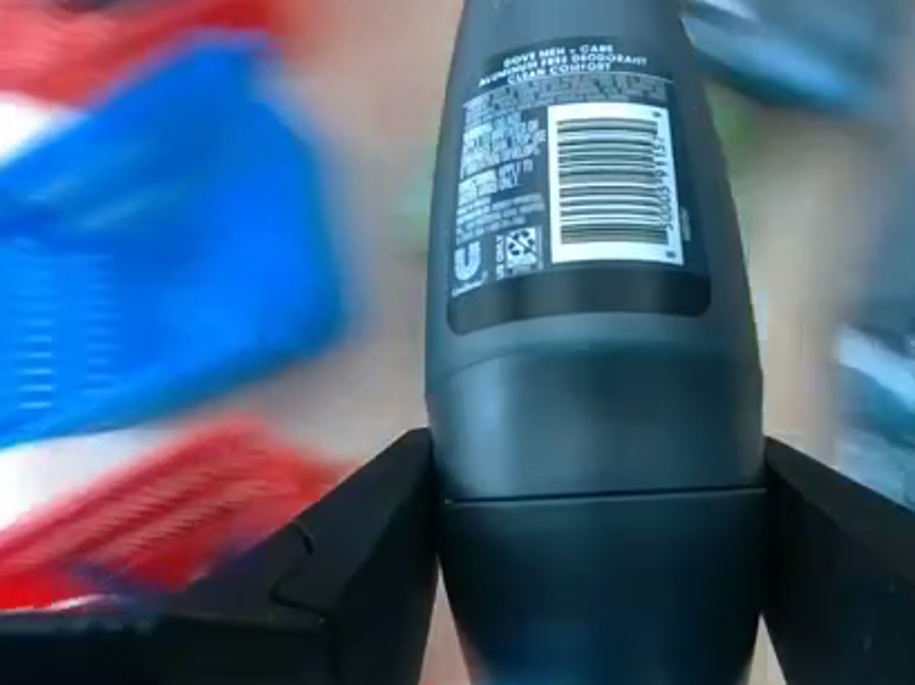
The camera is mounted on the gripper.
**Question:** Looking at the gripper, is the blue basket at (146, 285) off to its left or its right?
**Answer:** left

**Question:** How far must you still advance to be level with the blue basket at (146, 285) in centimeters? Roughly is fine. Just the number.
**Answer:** 19

